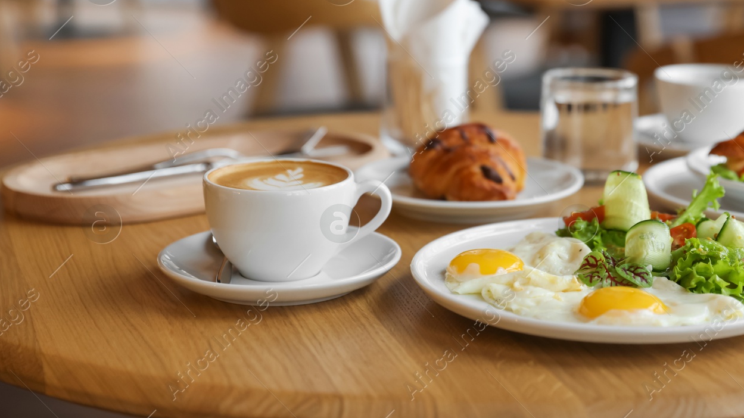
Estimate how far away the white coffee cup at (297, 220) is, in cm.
78.2
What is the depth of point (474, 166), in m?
1.023
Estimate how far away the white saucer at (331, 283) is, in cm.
81.2
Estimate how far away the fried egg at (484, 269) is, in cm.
77.1
